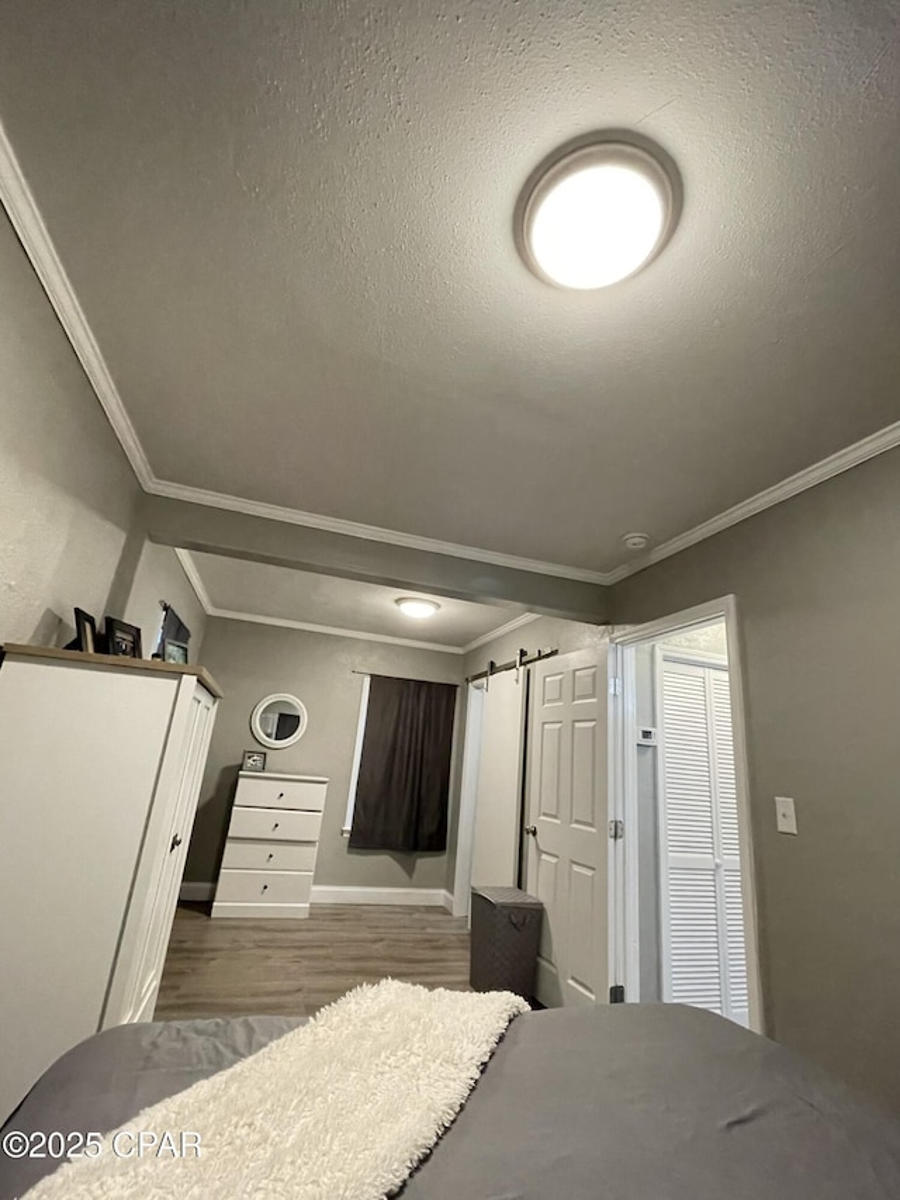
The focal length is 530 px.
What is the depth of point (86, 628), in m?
1.91
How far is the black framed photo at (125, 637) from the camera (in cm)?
221.9
